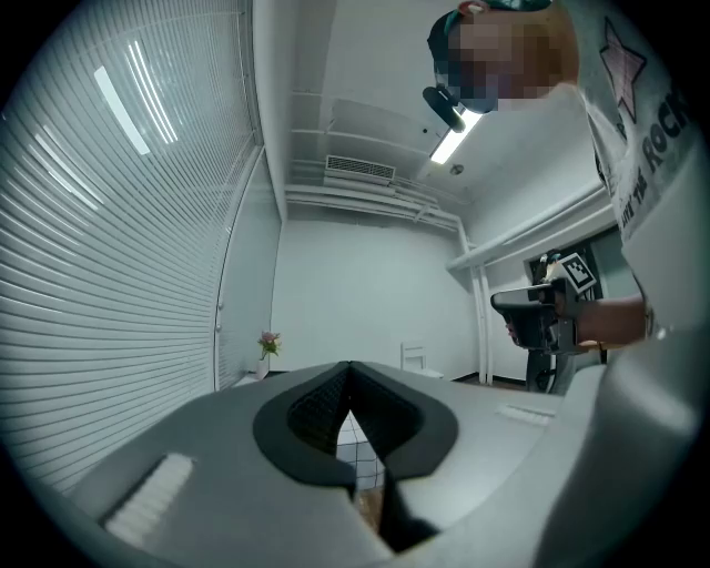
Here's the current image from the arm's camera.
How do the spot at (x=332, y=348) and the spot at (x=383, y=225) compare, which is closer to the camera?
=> spot at (x=332, y=348)
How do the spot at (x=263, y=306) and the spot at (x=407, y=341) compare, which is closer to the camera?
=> spot at (x=263, y=306)
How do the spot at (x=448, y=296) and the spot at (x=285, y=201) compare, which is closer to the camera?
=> spot at (x=285, y=201)
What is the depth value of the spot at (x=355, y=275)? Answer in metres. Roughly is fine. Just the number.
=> 2.3
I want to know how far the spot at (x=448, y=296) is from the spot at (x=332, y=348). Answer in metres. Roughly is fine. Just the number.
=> 2.1
